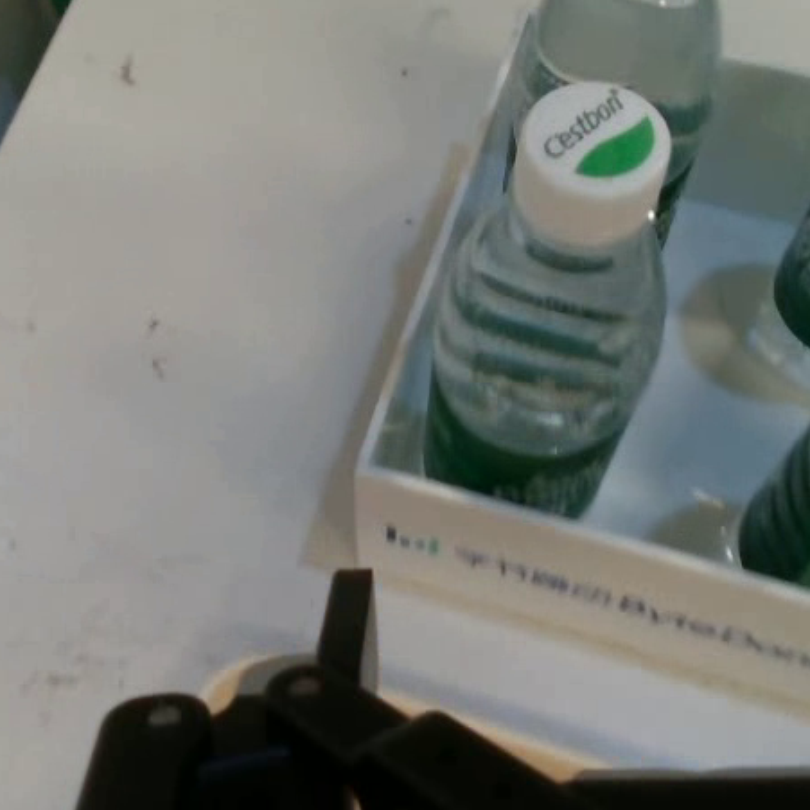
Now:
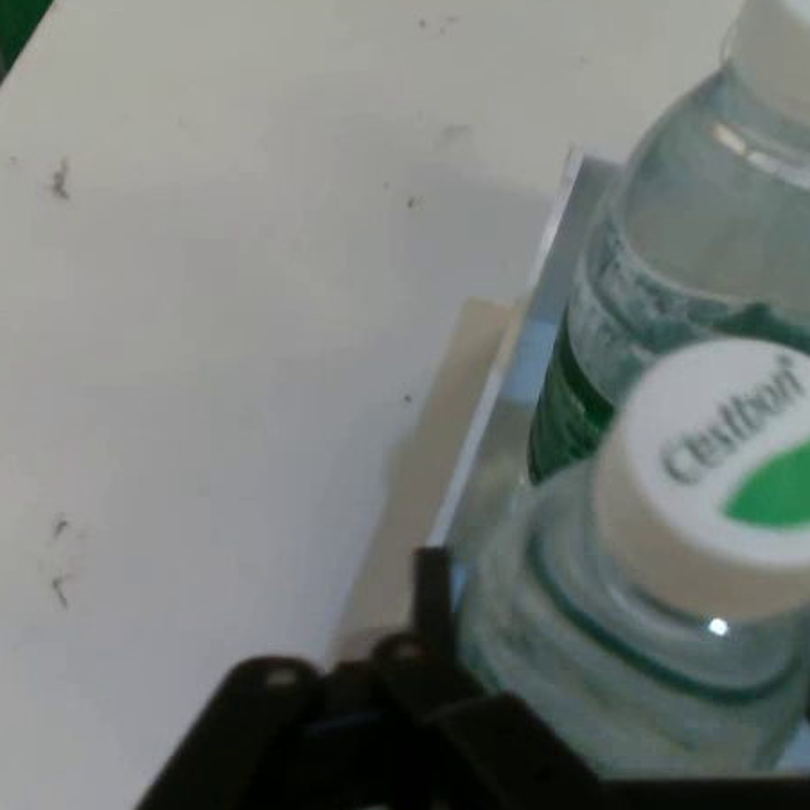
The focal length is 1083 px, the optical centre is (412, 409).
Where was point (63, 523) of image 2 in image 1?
[156, 322]
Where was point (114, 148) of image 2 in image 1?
[165, 44]
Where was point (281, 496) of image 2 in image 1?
[315, 297]
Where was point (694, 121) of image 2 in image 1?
out of view
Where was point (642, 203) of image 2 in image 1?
[549, 25]
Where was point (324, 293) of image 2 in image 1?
[339, 147]
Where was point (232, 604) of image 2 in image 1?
[285, 372]
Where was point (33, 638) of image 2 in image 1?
[142, 400]
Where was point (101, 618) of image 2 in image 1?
[190, 385]
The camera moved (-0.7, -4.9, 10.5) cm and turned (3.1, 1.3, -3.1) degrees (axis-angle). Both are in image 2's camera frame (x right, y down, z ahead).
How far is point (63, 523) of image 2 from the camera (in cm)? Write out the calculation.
Same point in image 1: (156, 322)
Lens distortion: small
With the camera's turn undone = (156, 322) rotated by (-3.1, -1.3, 3.1) degrees = (134, 366)
Shift in y = 366 - 523 = -157 px
Pixels from centre = 366 - 409 = -43 px
Depth = (focal length * move down - pixels from centre * move ahead) / shift = (1083 * (-4.9) - (-43) * 10.5) / (-157) = (-5306.7 - (-451.5)) / (-157) = -4855.2 / (-157) = 30.9 cm
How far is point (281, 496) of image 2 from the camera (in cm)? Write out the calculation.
Same point in image 1: (315, 297)
Lens distortion: small
With the camera's turn undone = (315, 297) rotated by (-3.1, -1.3, 3.1) degrees = (295, 350)
Shift in y = 350 - 496 = -146 px
Pixels from centre = 350 - 409 = -59 px
Depth = (focal length * move down - pixels from centre * move ahead) / shift = (1083 * (-4.9) - (-59) * 10.5) / (-146) = (-5306.7 - (-619.5)) / (-146) = -4687.2 / (-146) = 32.1 cm
